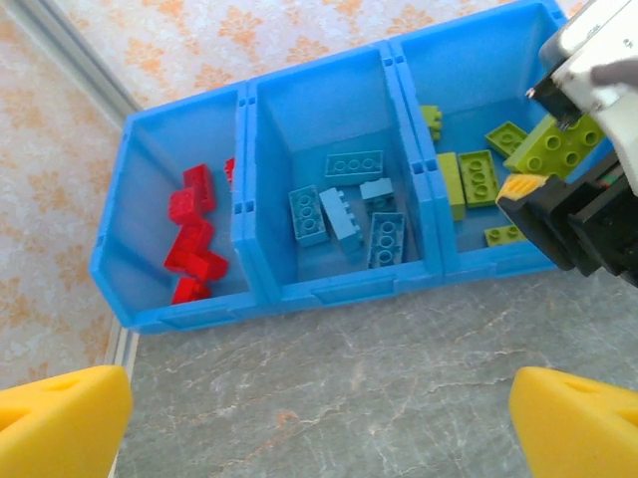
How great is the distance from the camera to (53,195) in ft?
1.516

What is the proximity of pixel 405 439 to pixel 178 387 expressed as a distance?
0.738ft

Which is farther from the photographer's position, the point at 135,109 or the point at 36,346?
the point at 135,109

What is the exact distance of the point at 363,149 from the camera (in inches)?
18.69

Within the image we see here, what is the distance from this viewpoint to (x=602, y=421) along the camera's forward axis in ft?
0.215

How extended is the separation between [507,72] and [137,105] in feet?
1.697

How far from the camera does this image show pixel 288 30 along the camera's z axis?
0.517 metres

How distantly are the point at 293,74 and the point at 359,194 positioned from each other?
146mm

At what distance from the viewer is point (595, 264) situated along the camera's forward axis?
212mm

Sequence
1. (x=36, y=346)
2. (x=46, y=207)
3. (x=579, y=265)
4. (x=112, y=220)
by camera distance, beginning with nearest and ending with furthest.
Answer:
(x=579, y=265) → (x=112, y=220) → (x=36, y=346) → (x=46, y=207)

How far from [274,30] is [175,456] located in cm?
50.9

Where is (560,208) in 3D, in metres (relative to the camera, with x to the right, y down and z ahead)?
(0.119, -0.015, 0.187)

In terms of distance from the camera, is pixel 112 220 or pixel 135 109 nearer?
pixel 112 220

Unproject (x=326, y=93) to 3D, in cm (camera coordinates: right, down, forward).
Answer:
(1.4, -16.2, 43.1)

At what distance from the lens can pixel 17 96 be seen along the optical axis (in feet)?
1.440

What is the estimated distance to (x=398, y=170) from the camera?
44.2 centimetres

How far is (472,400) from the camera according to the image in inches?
12.58
